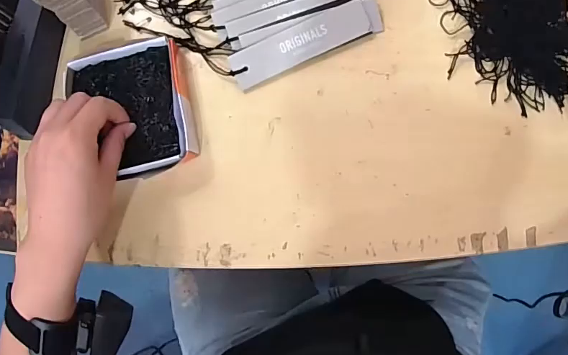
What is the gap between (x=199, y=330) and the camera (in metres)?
0.510

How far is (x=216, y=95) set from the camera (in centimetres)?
37.2

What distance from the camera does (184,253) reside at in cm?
36.1

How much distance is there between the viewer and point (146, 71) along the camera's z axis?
353 mm

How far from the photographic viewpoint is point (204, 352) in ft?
1.658

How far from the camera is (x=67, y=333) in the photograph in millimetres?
294

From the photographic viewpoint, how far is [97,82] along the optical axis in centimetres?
35.7

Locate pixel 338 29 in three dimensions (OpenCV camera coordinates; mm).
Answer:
(45, -127, 364)

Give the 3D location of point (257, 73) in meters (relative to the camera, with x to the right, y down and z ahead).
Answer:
(-0.024, -0.087, 0.366)

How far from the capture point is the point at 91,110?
0.978ft

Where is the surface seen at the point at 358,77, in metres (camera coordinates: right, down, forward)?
(0.064, -0.086, 0.370)

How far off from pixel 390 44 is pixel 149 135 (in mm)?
222

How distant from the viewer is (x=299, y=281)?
1.827 feet
